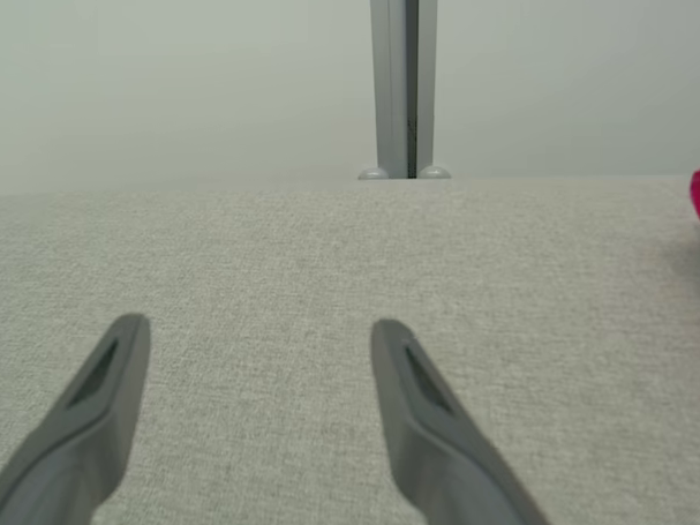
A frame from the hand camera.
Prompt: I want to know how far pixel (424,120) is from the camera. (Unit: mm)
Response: Approximately 668 mm.

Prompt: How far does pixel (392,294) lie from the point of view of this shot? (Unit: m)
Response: Approximately 0.267 m.

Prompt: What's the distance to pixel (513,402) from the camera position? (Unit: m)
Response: Approximately 0.208 m.

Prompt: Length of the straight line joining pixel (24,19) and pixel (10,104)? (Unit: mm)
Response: Approximately 123 mm.

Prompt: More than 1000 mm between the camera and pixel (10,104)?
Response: Nope.

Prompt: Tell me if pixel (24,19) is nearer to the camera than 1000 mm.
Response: Yep.

